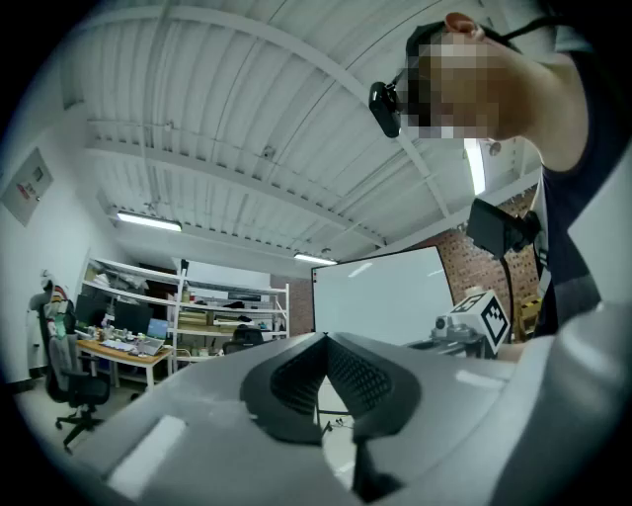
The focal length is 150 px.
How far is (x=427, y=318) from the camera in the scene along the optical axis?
0.95 meters

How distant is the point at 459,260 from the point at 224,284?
4.48 meters

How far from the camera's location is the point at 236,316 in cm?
230.4

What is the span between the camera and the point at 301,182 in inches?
72.25

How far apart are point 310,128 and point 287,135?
240 millimetres

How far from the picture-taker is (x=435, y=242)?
111.38 inches

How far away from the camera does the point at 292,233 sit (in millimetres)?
2897

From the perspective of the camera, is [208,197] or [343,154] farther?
[208,197]

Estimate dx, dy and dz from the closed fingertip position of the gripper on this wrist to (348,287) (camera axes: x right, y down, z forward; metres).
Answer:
(0.228, 0.219, 1.117)

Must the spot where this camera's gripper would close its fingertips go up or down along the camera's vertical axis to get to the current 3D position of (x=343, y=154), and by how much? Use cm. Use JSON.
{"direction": "up", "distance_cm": 119.8}

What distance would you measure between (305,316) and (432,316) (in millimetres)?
4470

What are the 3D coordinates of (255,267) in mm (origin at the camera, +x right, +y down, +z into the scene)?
(-1533, 300, 3368)

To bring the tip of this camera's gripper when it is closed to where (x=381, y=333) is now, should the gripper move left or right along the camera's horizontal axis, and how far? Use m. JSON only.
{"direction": "right", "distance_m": 0.463}

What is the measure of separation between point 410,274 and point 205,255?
3.50m

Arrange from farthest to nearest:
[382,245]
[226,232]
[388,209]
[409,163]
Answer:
[382,245] > [226,232] > [388,209] > [409,163]

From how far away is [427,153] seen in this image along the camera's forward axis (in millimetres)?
1415

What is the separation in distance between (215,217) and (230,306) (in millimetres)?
1534

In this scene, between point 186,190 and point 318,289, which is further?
point 186,190

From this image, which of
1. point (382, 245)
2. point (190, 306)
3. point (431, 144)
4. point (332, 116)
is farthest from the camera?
point (382, 245)

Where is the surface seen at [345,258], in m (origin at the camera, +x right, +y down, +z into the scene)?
(0.706, 0.106, 4.148)

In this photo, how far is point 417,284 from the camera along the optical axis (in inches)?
42.06

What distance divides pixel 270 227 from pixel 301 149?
1574mm

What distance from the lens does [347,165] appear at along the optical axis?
1640 mm

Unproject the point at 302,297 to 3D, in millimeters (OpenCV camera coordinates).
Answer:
(-616, 1545, 5181)

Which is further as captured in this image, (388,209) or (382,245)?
(382,245)

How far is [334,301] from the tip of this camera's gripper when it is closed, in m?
1.16

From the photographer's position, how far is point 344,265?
130.5cm
